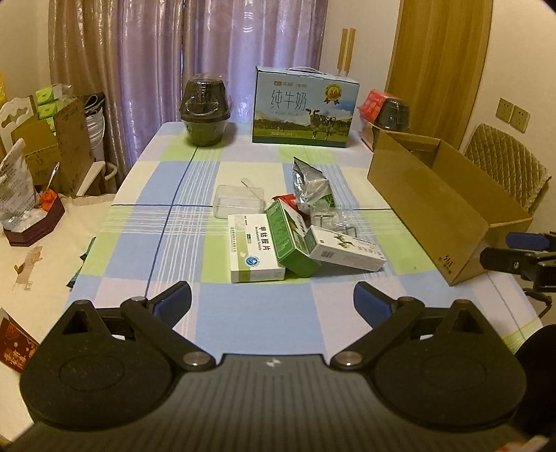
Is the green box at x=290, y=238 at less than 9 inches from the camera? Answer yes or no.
No

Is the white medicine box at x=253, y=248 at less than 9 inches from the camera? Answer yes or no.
No

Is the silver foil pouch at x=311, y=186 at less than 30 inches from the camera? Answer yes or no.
Yes

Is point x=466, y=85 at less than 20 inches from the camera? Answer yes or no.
No

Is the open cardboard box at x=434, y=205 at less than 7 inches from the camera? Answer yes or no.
No

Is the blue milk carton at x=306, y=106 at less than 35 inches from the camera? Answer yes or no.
Yes

